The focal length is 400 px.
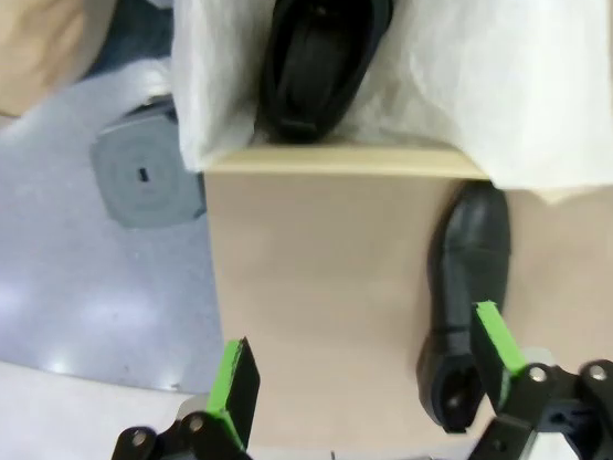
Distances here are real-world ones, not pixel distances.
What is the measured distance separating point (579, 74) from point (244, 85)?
247 mm

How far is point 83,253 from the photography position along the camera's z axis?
55.56 inches

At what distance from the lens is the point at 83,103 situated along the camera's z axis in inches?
46.33

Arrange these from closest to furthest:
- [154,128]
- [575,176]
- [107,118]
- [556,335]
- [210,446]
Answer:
1. [210,446]
2. [575,176]
3. [556,335]
4. [154,128]
5. [107,118]

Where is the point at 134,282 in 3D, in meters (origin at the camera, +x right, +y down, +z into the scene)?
(-0.670, 0.201, 1.445)

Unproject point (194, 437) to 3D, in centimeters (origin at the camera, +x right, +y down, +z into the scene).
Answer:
(-2.7, 5.1, 8.6)

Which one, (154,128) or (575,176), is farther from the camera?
(154,128)

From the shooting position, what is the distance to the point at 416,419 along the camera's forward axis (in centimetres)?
48.5

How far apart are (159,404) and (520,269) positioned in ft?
5.73

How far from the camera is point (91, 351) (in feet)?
5.29

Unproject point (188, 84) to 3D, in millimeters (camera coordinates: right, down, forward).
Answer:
(-75, -93, 235)

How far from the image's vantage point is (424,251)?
0.39m

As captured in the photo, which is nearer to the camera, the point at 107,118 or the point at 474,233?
the point at 474,233

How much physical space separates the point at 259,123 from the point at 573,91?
0.781ft

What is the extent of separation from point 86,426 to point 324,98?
2.24 m

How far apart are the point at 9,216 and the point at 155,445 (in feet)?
5.76

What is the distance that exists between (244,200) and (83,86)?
1.14 meters

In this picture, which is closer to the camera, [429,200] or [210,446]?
[210,446]

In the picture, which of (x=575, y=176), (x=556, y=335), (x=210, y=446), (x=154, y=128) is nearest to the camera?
(x=210, y=446)

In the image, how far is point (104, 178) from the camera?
0.88 metres

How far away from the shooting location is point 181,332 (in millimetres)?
1522

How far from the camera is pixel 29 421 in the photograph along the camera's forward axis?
71.61 inches

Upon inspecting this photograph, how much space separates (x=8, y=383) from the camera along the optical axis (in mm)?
1712
